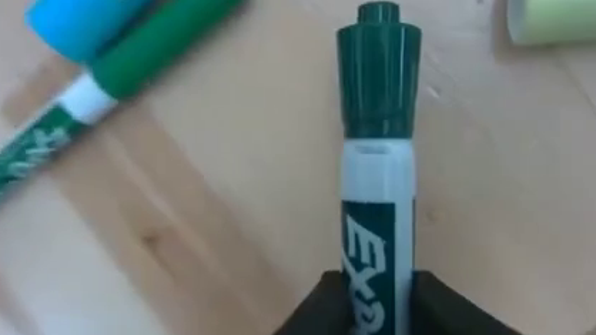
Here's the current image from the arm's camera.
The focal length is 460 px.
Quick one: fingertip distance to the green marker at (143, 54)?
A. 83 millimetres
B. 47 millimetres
A.
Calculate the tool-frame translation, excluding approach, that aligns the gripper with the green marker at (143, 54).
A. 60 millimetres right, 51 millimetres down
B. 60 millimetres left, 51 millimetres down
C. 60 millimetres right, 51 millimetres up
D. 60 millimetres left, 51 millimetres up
D.
